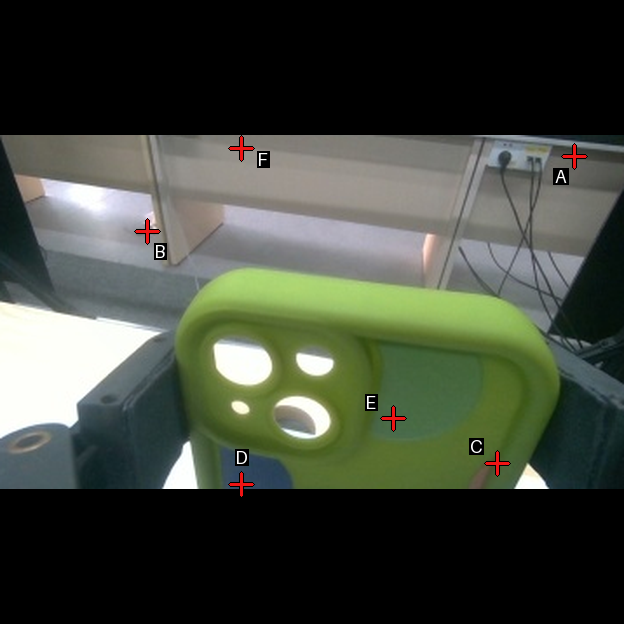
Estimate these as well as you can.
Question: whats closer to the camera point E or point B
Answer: Point E.

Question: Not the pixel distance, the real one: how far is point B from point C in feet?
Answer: 7.2 feet.

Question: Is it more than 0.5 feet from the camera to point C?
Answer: Nope.

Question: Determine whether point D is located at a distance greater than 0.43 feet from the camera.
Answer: Nope.

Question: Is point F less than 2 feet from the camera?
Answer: Nope.

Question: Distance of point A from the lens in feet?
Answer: 3.9 feet.

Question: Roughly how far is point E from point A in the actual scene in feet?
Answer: 4.8 feet.

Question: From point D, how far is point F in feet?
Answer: 4.8 feet.

